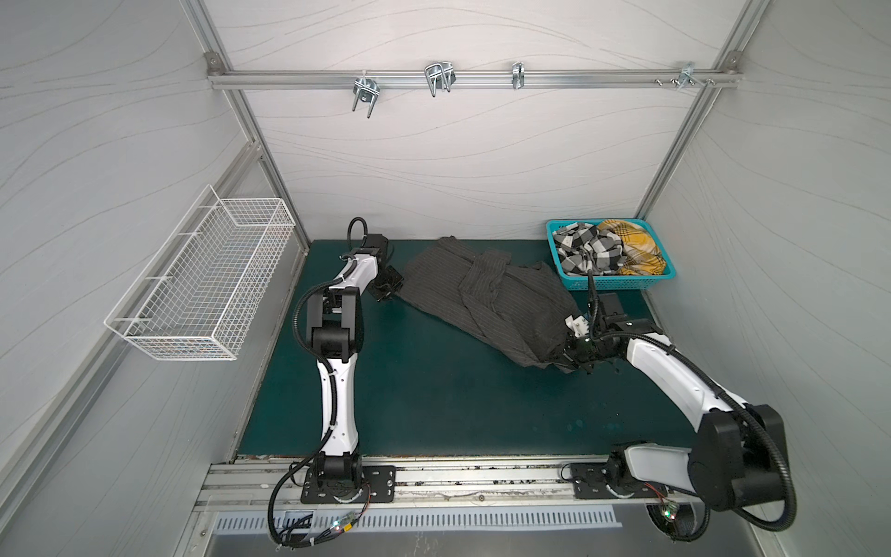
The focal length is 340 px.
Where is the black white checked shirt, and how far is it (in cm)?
(584, 249), 111.7 cm
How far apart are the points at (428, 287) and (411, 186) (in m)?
0.328
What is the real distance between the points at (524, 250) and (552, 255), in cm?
18.7
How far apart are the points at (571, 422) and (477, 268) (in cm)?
53.7
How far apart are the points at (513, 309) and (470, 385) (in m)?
0.280
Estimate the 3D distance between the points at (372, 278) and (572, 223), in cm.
71.2
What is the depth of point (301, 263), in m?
1.247
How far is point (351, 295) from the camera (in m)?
0.627
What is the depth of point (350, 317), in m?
0.625
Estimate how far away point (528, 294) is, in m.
1.084
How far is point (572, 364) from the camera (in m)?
0.773
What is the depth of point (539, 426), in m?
0.835
